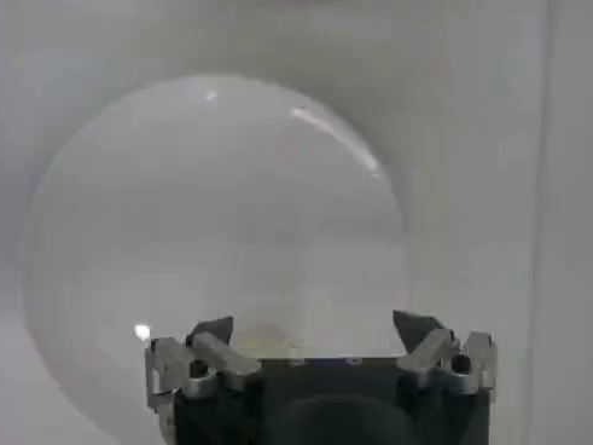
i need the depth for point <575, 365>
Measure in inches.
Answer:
Roughly 16.1 inches
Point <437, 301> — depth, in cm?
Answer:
Roughly 38.1 centimeters
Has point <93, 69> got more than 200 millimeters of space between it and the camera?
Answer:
Yes
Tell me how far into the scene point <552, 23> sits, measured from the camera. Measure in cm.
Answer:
Roughly 40.2 centimeters
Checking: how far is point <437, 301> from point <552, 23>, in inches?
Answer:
Roughly 12.1 inches
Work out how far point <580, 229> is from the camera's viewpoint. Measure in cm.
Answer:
Roughly 40.9 centimeters
